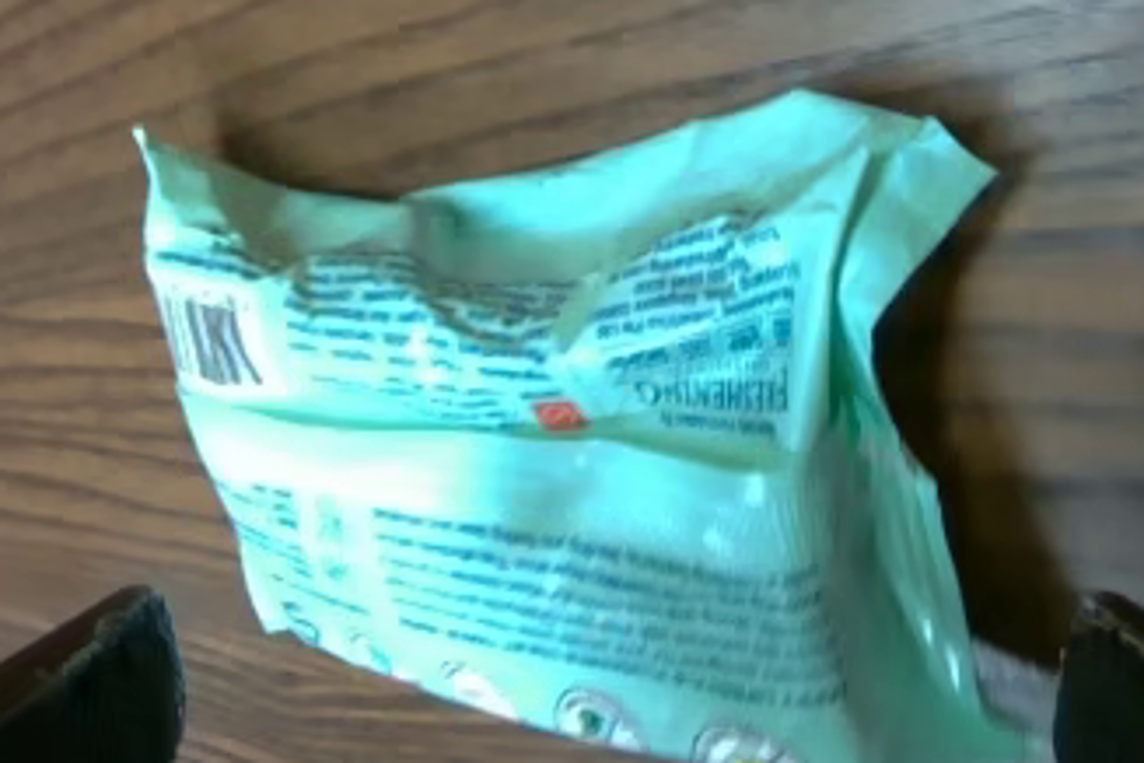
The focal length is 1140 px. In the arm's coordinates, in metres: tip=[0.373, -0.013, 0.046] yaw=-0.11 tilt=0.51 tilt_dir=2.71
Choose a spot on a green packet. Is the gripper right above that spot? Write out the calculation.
Green packet: pixel (572, 481)
Spot straight below the gripper: (725, 523)
Error right in the image ~ -0.018 m
Error up in the image ~ 0.000 m
Image right, in the arm's axes = (cos(yaw), sin(yaw)) = (cos(-0.11), sin(-0.11)) = (0.994, -0.110)
Image up, in the arm's axes = (-sin(yaw), cos(yaw)) = (0.110, 0.994)
Move = error right * image right + error up * image up = -0.018 * (0.994, -0.110) + 0.000 * (0.110, 0.994) = (-0.018, 0.002) m
Goal = tip + move = (0.373, -0.013) + (-0.018, 0.002) = (0.355, -0.011) m
Distance to move = sqrt((-0.018)**2 + 0.002**2) = 0.018 m
Lined up (within 0.02 m)? 0.018 < 0.02, so yes
